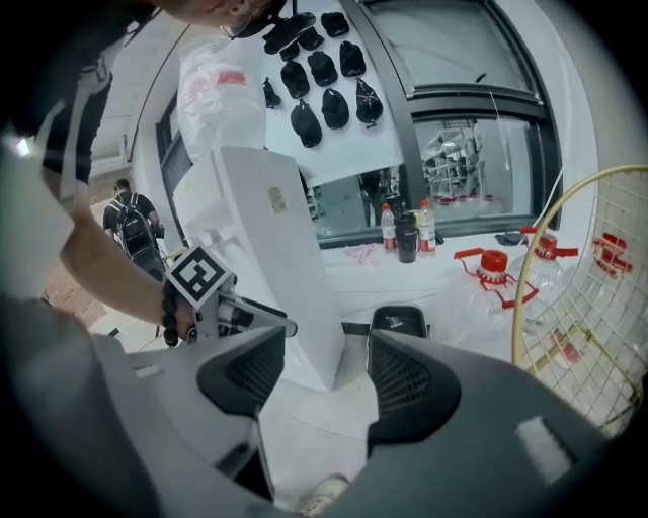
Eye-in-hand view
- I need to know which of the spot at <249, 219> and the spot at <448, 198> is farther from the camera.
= spot at <448, 198>
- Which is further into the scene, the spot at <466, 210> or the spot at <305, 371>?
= spot at <466, 210>
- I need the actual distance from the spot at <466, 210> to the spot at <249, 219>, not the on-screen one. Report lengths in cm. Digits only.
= 106.3
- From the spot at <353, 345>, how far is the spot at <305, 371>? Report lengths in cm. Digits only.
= 32.7
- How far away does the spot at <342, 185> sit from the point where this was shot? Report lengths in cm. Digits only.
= 88.7
